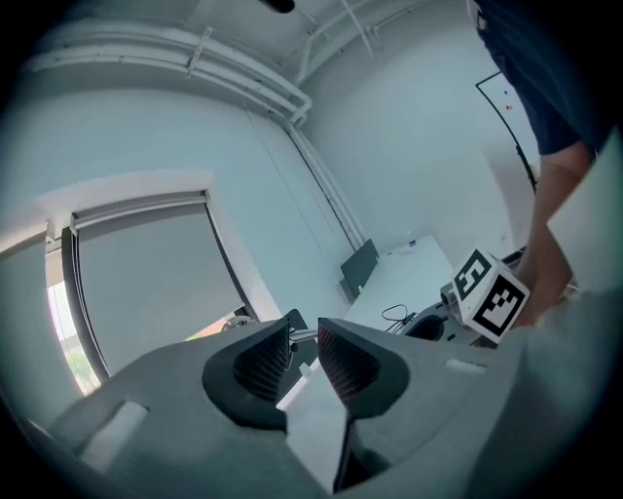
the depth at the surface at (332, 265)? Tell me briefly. The depth is 106.1 cm.
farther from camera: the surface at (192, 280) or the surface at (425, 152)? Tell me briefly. The surface at (425, 152), by depth.
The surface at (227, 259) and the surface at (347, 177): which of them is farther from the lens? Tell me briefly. Looks like the surface at (347, 177).
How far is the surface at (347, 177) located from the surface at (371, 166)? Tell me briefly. It's about 30.2 cm.
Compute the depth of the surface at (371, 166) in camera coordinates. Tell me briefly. The surface at (371, 166) sits about 141.1 cm away.
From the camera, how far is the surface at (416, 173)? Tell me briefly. Its depth is about 121.4 cm.
